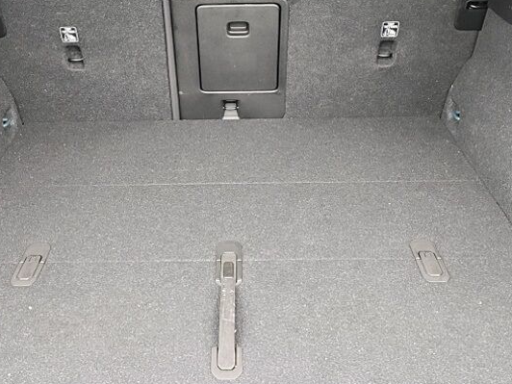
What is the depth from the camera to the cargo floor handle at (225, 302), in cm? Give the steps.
Edges: (229, 243), (226, 377)
Physical span across the view ≈ 20.4 cm
Apparent span = √((229 − 226)² + (377 − 243)²) = 134 px
Focal length ≈ 710 px
Depth = focal length × physical span ÷ apparent span = 710 × 20.4 ÷ 134 = 108.1 cm
